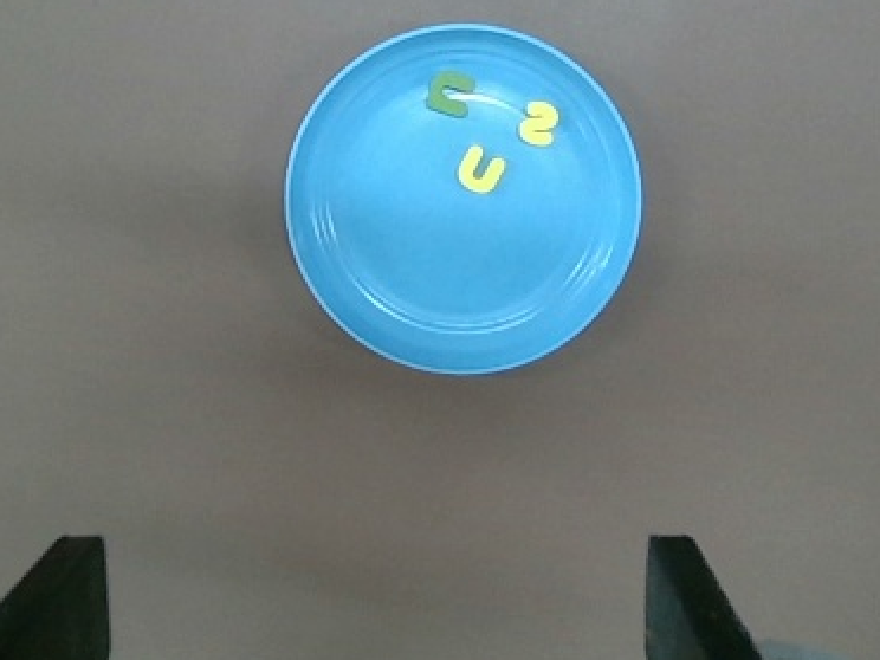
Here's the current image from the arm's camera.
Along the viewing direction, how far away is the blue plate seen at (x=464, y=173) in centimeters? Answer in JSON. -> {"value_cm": 52}
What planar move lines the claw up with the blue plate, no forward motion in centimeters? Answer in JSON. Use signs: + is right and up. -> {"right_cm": 3, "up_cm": 5}
